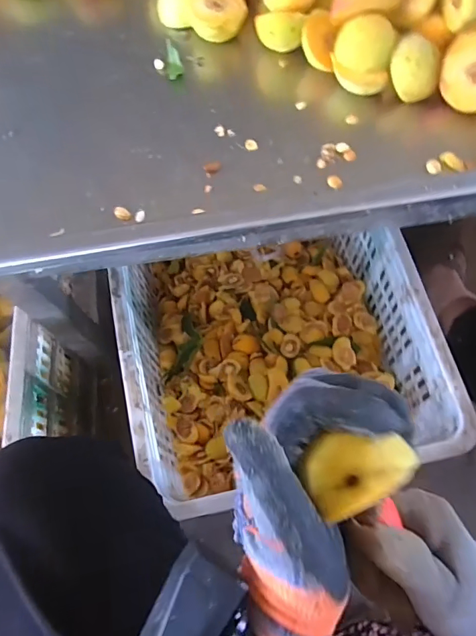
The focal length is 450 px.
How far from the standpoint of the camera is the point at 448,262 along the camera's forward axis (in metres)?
0.754

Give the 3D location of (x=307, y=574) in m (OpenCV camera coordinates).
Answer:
(0.031, 0.113, 0.199)

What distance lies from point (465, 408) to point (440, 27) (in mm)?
394

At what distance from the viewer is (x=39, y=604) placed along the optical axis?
0.312 meters

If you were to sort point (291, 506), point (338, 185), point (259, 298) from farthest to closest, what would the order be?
point (259, 298) > point (338, 185) > point (291, 506)

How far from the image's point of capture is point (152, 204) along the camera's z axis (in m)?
0.453

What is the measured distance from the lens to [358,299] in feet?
2.262

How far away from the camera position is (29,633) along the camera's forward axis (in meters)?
0.306

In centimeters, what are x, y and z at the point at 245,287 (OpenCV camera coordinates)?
(1.1, -5.0, 75.0)

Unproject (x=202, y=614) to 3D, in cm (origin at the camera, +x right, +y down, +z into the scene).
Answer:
(-1.7, 13.7, 20.7)

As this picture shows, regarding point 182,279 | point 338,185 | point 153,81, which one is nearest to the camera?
point 338,185

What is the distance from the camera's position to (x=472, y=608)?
242 mm

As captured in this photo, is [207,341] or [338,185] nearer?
[338,185]

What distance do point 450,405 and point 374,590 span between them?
29.0cm

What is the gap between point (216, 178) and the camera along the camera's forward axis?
0.464 meters

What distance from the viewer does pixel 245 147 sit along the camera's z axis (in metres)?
0.477

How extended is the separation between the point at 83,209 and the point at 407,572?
1.339ft

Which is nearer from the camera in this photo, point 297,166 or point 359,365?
point 297,166

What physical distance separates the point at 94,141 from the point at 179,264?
0.332 meters

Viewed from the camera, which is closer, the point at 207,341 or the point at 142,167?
the point at 142,167

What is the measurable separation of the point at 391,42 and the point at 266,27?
0.433 ft

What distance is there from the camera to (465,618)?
241 millimetres

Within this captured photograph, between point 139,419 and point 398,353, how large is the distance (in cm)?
35.2
